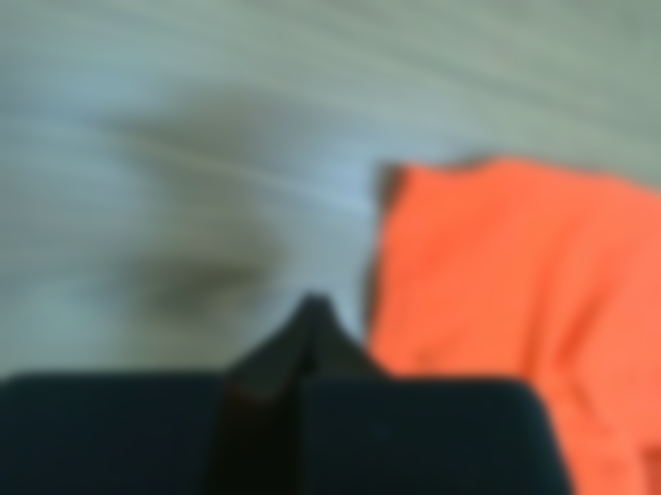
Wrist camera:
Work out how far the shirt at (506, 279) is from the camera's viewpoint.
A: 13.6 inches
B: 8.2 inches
B
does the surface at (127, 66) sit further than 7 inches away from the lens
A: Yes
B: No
B
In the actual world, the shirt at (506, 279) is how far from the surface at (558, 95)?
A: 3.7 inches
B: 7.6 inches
A
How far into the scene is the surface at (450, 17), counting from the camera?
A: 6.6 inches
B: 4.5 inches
A
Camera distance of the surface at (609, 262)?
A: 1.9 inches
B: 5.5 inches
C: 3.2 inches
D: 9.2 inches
D
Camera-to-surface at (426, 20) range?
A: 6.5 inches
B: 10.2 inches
A
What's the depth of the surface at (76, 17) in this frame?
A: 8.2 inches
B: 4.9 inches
B
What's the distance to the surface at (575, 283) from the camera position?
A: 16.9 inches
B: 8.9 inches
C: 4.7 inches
B
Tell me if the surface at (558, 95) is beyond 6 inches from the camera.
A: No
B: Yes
B
